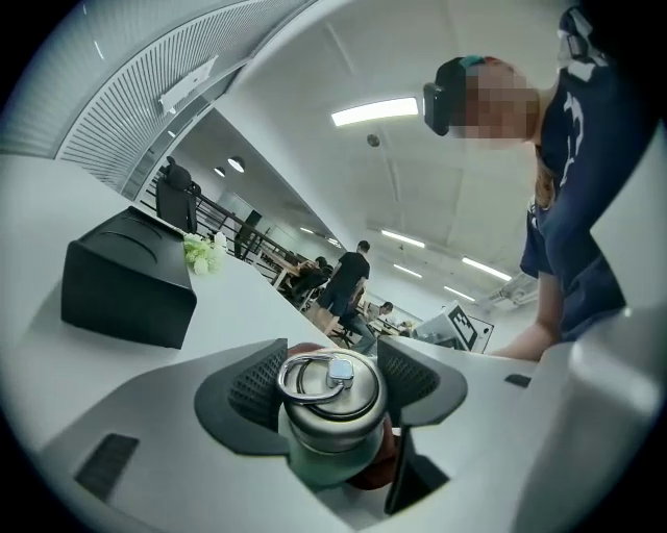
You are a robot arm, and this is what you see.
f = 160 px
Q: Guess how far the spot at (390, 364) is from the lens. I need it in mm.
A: The depth is 75 mm.
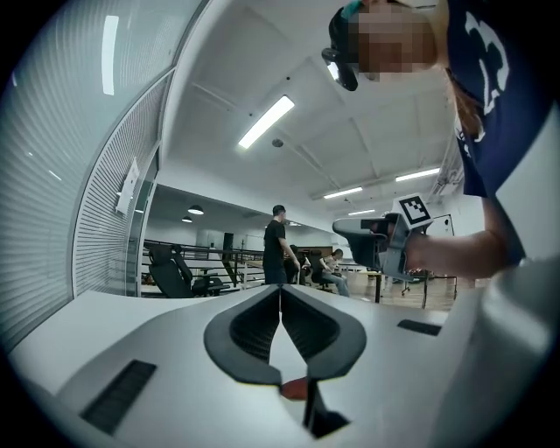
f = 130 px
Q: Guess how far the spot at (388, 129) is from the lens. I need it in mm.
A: The depth is 2296 mm.
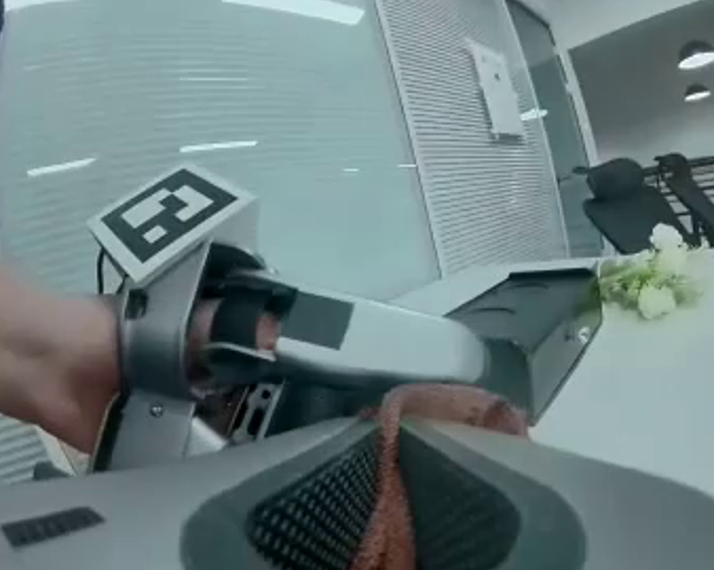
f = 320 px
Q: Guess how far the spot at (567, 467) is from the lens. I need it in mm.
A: The depth is 65 mm.
